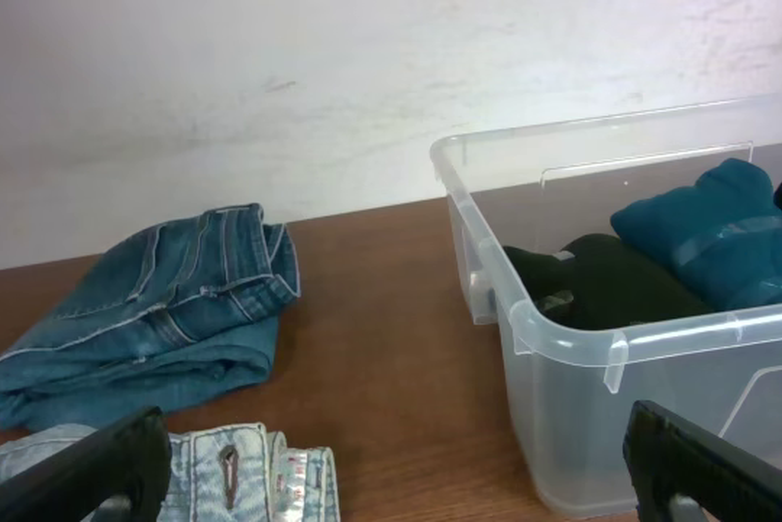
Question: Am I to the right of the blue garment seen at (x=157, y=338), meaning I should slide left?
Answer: Yes

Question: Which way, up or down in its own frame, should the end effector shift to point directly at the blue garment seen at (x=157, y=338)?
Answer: down

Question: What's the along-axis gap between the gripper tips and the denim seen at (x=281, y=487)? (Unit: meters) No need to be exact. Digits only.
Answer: 0.10

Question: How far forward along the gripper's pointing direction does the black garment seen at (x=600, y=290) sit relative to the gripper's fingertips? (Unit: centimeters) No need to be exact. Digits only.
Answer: 21

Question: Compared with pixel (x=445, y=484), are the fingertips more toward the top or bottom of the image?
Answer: Top

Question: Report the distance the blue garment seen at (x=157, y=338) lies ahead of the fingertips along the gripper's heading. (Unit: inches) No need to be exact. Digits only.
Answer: 9

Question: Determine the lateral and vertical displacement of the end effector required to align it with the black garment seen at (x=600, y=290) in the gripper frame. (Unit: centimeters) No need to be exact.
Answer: 14 to the right, then 9 down

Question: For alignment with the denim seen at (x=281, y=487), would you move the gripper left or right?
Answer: left

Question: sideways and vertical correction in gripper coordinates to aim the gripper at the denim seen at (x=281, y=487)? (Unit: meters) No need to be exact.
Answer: 0.06 to the left, then 0.15 down

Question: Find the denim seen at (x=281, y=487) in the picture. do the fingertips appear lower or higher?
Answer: Higher

